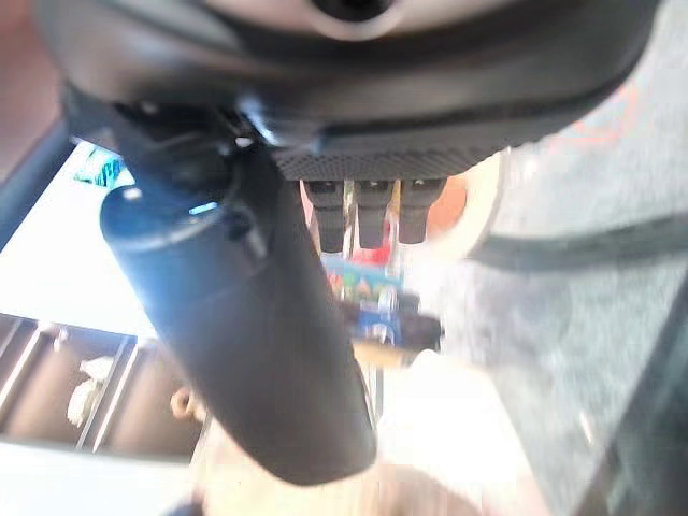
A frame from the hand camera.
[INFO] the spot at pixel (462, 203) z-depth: 47 centimetres
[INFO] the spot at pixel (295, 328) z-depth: 6 centimetres
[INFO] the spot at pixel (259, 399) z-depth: 7 centimetres
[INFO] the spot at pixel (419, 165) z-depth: 7 centimetres
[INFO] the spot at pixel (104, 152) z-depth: 5 centimetres
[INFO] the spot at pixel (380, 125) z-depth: 5 centimetres
